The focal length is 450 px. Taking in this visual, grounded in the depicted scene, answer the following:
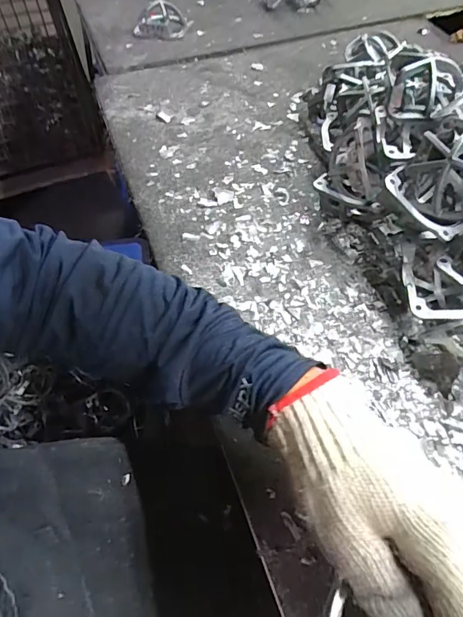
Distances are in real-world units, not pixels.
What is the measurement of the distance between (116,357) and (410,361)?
0.790 ft

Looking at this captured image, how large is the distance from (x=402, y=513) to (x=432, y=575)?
1.17 inches

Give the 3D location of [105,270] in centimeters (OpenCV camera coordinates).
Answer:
(-8.6, -2.6, 31.1)

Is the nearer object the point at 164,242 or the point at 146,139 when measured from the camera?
the point at 164,242

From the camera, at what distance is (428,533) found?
22.7 centimetres

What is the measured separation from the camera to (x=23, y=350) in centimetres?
31.8

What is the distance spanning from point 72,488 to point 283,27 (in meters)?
0.79

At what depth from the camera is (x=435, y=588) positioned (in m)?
0.22

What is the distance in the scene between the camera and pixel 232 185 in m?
0.53

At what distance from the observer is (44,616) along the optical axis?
33.4cm

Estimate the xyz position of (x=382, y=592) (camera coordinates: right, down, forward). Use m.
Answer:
(0.076, 0.142, 0.233)

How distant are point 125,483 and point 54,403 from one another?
0.56 m

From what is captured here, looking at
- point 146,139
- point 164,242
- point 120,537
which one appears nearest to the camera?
point 120,537

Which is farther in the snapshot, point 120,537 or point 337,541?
point 120,537

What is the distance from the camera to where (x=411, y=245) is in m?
0.41

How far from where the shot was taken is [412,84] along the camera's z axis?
580mm

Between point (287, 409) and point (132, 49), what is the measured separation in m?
0.71

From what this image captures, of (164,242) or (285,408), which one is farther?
(164,242)

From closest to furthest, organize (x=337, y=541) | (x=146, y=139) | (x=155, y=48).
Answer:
1. (x=337, y=541)
2. (x=146, y=139)
3. (x=155, y=48)

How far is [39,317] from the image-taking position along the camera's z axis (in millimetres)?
301

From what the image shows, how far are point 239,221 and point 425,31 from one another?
55.0 centimetres

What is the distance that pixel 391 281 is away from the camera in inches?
17.35

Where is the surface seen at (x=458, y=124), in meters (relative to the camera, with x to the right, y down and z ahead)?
(0.204, -0.166, 0.406)
